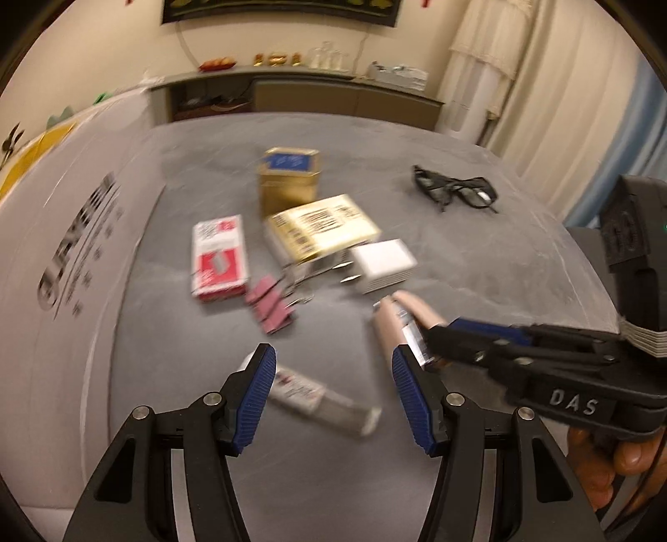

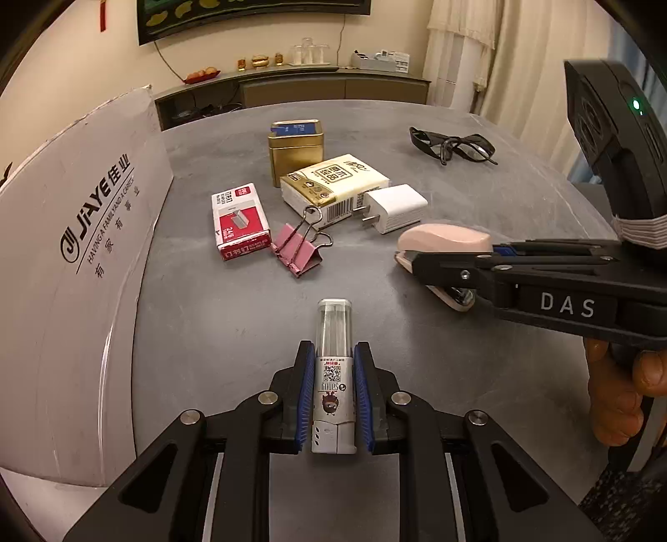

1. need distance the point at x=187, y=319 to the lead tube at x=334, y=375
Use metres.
0.095 meters
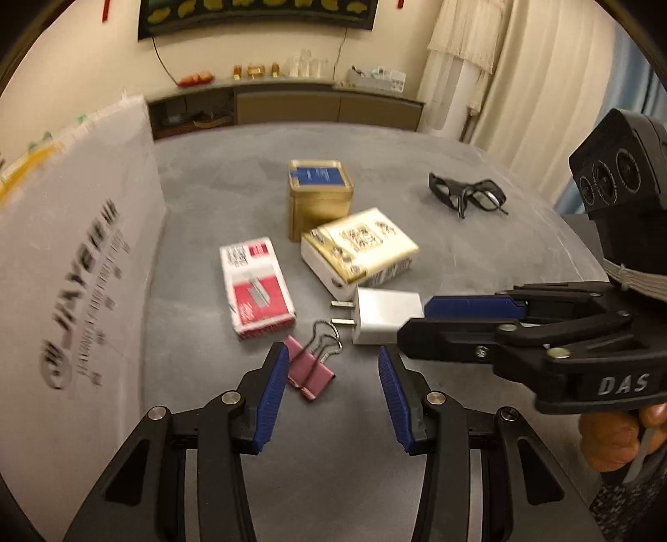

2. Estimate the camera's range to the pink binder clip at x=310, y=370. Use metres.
0.133 meters
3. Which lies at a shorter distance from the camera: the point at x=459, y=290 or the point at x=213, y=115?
the point at x=459, y=290
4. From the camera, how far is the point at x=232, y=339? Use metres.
0.143 meters
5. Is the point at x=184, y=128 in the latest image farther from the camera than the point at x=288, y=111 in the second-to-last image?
yes
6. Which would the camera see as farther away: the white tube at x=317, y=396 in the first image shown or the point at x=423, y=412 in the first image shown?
the white tube at x=317, y=396 in the first image shown
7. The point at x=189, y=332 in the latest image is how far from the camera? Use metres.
0.140 meters
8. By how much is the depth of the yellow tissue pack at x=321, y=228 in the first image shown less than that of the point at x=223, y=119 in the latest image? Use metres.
0.920 meters
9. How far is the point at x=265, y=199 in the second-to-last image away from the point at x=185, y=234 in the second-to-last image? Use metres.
0.075 meters
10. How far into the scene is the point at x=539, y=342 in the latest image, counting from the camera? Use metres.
0.061 meters
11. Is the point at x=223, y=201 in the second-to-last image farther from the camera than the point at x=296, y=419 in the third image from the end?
yes
